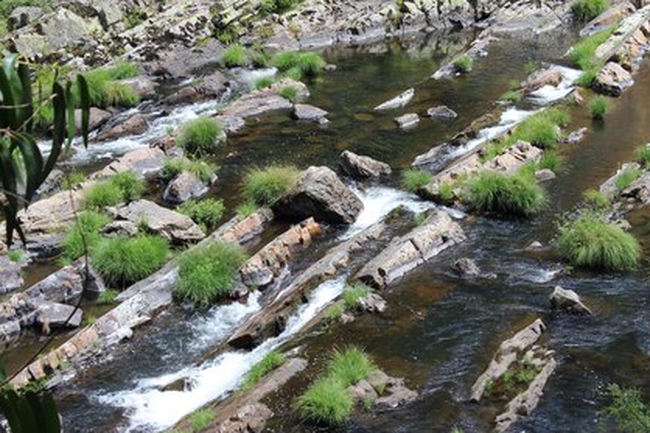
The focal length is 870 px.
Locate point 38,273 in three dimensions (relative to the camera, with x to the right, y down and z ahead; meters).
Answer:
(-5.35, 1.05, 16.74)

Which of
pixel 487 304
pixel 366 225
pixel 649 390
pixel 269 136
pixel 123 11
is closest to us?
pixel 649 390

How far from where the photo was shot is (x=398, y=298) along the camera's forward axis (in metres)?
14.9

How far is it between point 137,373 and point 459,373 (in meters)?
4.85

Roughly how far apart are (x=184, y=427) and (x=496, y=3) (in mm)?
30159

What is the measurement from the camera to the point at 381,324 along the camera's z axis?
14.1 m

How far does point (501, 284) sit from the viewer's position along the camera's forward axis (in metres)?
15.0

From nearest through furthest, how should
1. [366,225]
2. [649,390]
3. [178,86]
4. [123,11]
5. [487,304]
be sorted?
[649,390] < [487,304] < [366,225] < [178,86] < [123,11]

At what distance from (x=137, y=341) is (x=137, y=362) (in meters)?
0.62

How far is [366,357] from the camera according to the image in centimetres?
1286

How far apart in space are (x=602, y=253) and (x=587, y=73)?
1251 centimetres

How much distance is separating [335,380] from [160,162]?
1101cm

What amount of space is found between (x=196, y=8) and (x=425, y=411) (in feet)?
88.2

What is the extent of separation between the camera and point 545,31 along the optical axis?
3431 centimetres

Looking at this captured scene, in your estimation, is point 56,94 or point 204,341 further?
point 204,341

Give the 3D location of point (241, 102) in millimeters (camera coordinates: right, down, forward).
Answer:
(-2471, -3409, 25983)

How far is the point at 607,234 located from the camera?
1519 centimetres

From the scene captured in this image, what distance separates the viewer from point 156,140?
23302 millimetres

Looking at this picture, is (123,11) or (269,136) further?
(123,11)

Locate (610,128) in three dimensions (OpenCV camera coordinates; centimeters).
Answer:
(758, -233, 2259)

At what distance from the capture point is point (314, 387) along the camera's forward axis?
1199 centimetres

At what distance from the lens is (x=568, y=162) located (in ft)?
66.7

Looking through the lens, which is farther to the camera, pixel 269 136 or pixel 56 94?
pixel 269 136
